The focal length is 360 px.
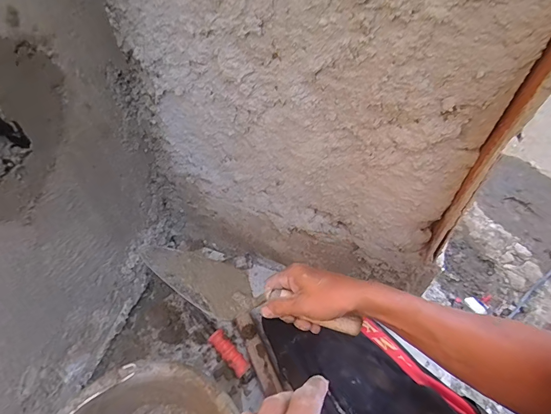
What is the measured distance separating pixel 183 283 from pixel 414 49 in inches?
15.30

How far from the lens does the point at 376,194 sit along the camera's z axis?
21.50 inches

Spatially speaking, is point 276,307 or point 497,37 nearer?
point 497,37

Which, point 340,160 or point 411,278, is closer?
point 340,160

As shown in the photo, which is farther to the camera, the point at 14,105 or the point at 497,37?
the point at 14,105

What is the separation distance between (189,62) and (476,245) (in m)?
0.95

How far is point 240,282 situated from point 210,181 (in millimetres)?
216

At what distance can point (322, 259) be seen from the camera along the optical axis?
72.1 centimetres

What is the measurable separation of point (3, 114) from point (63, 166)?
99 mm

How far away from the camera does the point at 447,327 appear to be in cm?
39.6

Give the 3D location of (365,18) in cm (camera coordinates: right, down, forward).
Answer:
(9.0, -18.8, 36.1)

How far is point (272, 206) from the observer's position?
25.76 inches

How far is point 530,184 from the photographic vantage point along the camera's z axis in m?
1.16

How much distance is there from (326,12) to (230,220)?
0.44 m

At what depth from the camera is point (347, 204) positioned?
588mm

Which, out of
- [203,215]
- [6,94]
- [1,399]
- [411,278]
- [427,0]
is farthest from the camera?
[203,215]

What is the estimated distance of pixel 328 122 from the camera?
1.553 feet

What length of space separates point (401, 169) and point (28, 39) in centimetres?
45.9

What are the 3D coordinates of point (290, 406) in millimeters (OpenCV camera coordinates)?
(10, 133, 241)

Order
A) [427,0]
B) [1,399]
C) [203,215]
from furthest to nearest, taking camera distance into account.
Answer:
1. [203,215]
2. [1,399]
3. [427,0]

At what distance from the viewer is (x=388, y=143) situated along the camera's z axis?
46.4 cm

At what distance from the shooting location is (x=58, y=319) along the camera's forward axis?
1.737ft

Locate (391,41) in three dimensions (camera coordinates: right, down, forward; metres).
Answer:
(0.118, -0.168, 0.368)
